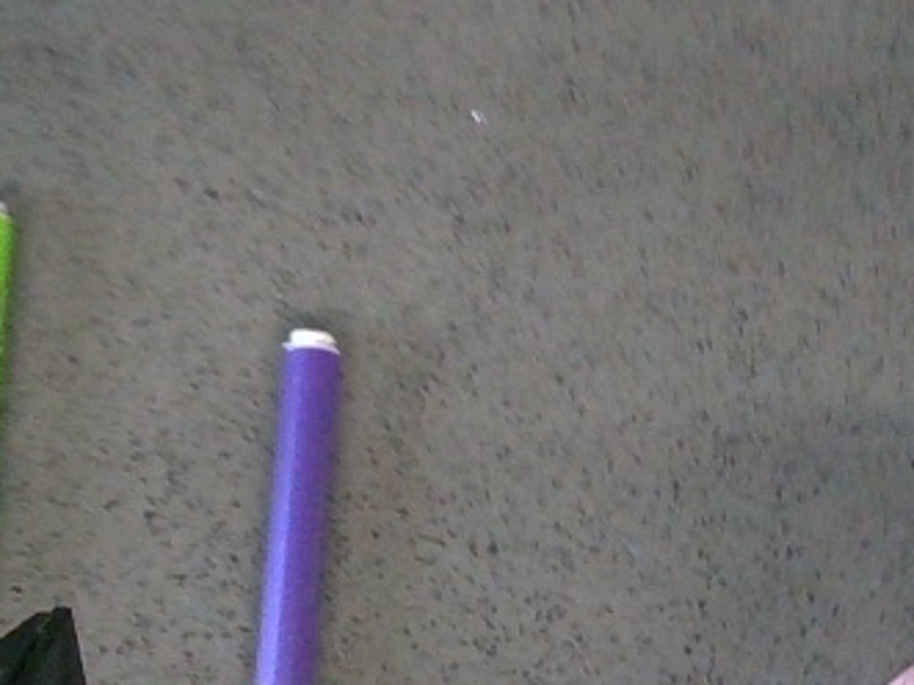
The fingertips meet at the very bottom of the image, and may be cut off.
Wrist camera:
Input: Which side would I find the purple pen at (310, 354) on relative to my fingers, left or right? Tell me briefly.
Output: Left, as far as I can tell.
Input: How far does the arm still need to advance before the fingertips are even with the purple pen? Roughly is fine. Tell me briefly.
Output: 20cm forward.
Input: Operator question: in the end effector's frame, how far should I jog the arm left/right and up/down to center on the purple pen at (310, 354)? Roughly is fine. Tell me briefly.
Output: Shift 4cm left and 7cm down.
